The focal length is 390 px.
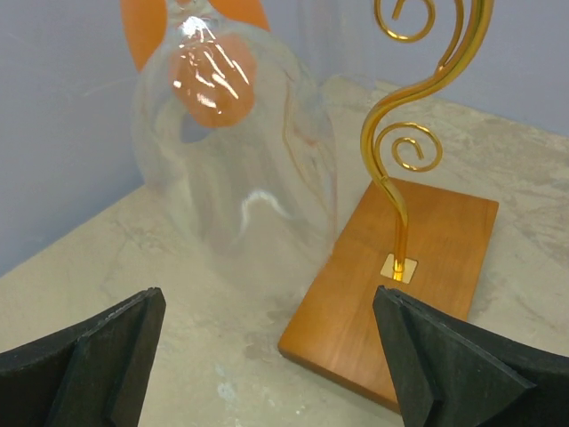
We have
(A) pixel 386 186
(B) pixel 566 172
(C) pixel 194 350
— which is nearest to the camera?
(A) pixel 386 186

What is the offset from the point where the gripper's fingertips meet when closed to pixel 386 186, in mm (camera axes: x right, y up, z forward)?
(77, 57, 127)

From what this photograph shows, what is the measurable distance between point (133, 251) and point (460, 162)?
377 millimetres

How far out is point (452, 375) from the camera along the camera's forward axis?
0.290ft

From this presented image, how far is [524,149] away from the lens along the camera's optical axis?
43.5 cm

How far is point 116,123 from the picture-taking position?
1.535 feet

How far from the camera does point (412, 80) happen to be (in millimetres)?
549

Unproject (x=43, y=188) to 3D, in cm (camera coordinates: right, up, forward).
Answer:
(-28.1, 3.0, 43.9)

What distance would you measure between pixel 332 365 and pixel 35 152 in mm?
385

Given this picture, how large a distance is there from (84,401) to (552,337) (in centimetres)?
32.4

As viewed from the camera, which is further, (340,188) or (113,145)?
(113,145)

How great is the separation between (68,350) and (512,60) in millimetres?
511

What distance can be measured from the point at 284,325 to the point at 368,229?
0.117 meters

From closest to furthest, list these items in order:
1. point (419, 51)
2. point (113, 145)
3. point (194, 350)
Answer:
point (194, 350) → point (113, 145) → point (419, 51)

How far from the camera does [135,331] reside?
0.118 meters

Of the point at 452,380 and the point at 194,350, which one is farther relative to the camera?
the point at 194,350

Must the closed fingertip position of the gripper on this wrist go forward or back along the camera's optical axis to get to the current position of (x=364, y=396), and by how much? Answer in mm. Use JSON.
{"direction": "forward", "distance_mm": 132}

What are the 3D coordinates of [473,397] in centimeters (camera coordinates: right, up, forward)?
(3.9, -3.8, 8.0)

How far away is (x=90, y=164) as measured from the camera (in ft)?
1.528

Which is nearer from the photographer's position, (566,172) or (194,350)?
(194,350)

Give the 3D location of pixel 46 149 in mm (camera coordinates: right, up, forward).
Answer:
(-269, 73, 426)

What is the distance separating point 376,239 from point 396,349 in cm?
23.3

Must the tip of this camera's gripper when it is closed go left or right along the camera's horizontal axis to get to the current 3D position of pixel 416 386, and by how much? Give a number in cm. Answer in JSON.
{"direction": "right", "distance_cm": 4.4}

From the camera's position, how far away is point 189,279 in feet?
1.246

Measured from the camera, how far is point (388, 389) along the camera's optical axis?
0.870 ft

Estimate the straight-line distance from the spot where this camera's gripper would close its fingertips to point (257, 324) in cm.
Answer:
19.9

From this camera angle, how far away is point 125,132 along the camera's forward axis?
0.481 metres
